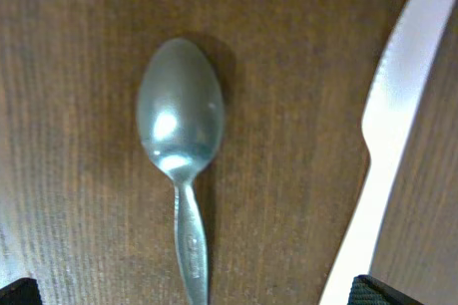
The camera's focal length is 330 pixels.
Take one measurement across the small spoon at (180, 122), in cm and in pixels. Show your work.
Physical size ≈ 9.5 cm
Edges: (180, 39), (180, 274)
Size in pixels = 274 − 39 = 235 px
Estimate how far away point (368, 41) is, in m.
0.122
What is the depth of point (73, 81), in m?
0.105
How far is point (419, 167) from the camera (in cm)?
15.0
